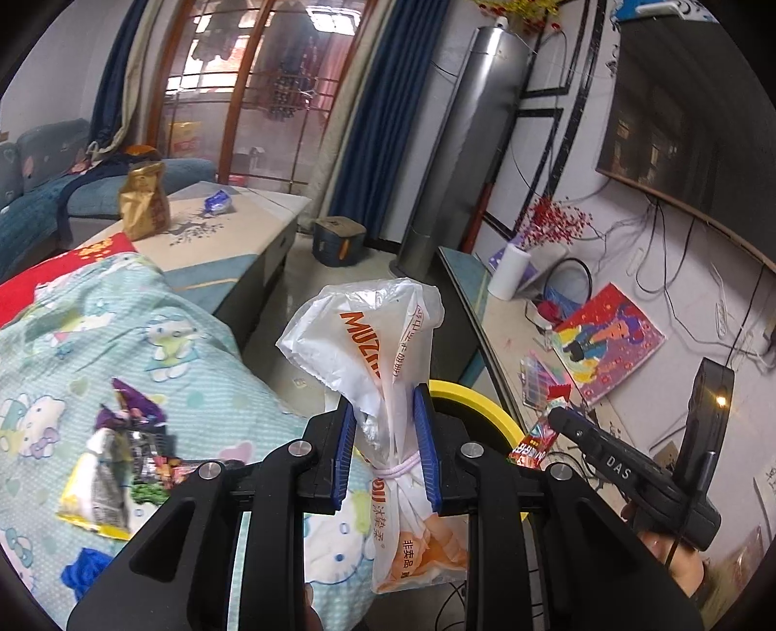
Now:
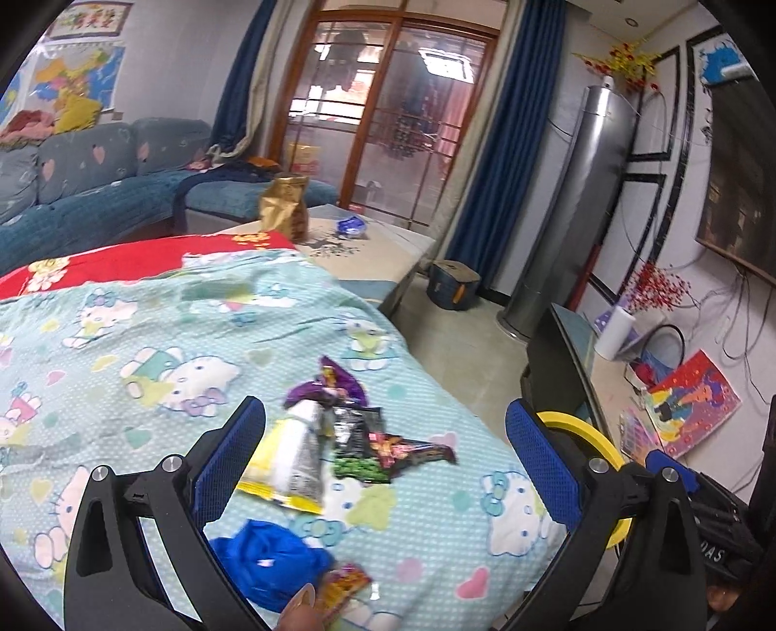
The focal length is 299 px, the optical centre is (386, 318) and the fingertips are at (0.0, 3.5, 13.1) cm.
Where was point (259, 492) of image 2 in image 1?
[81, 524]
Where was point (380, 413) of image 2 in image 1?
[167, 431]
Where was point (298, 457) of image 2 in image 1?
[93, 489]
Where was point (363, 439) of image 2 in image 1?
[150, 463]
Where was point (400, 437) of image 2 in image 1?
[180, 458]
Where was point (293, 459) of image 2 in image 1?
[90, 492]
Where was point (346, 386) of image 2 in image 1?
[139, 406]
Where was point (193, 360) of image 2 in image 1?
[35, 403]
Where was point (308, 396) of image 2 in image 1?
[106, 423]
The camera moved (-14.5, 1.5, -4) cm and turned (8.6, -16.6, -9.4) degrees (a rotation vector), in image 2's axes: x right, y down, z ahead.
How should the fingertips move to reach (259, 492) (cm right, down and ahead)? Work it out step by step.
Same point in image 1: (81, 524)
Lens distortion: too large to triangulate
Depth by eye: about 17.6 cm
Right of the camera: about -9.2 cm
Down from the camera: about 12.7 cm
From the fingertips = (right, down, depth) - fingertips = (-9.2, 12.7, 17.6) - (0.0, 3.5, 13.1) = (-9.2, 9.2, 4.5) cm
Between the fingers? no
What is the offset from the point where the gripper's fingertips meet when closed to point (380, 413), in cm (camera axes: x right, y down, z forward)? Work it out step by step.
Same point in image 1: (167, 431)
Lens distortion: too large to triangulate
Depth by eye: about 26.7 cm
Right of the camera: about -0.5 cm
Down from the camera: about 8.8 cm
From the fingertips = (right, down, depth) - fingertips = (-0.5, 8.8, 26.7) - (0.0, 3.5, 13.1) = (-0.5, 5.3, 13.6) cm
Between the fingers? no
